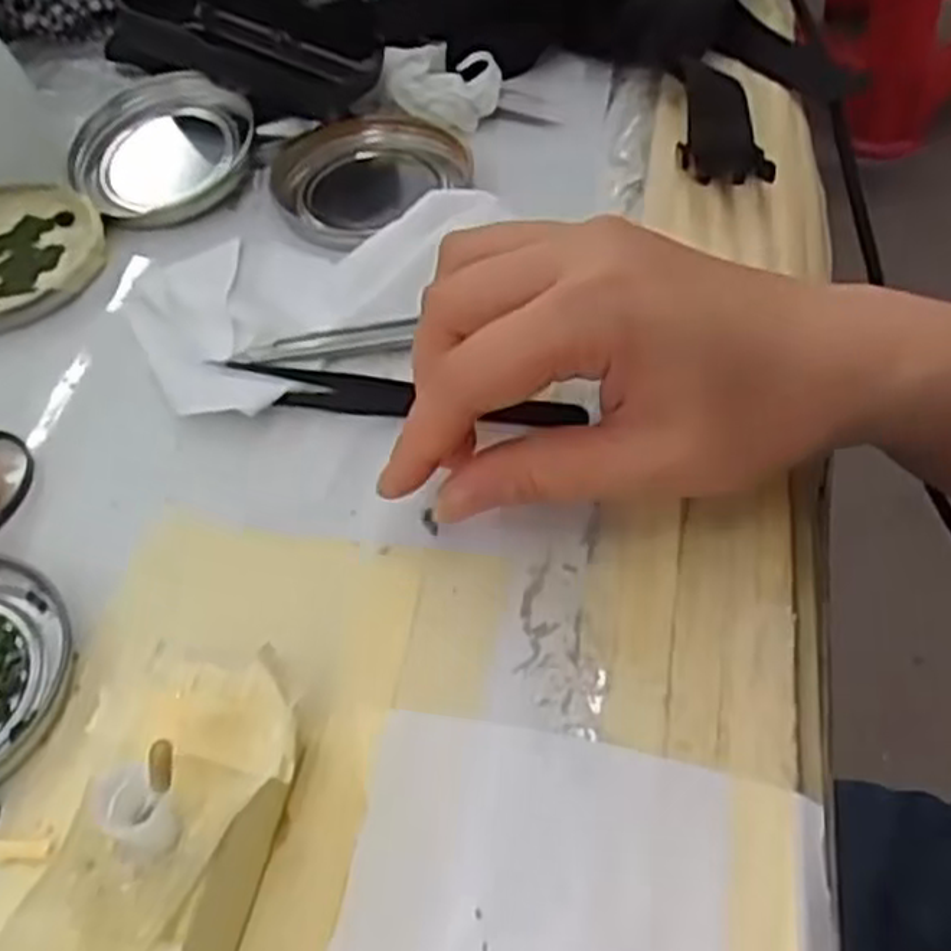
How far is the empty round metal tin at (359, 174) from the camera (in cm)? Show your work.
Endpoints: (291, 227), (458, 138)
Actual span ≈ 7.6 cm
Apparent span = √((458 - 291)² + (227 - 138)²) = 189 px
Focal length ≈ 1030 px
Distance = focal length · actual span / apparent span = 1030 · 7.6 / 189 = 41.4 cm
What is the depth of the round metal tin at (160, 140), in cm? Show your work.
Endpoints: (69, 149), (252, 149)
Actual span ≈ 7.4 cm
Apparent span = 252 - 69 = 183 px
Distance = focal length · actual span / apparent span = 1030 · 7.4 / 183 = 41.7 cm
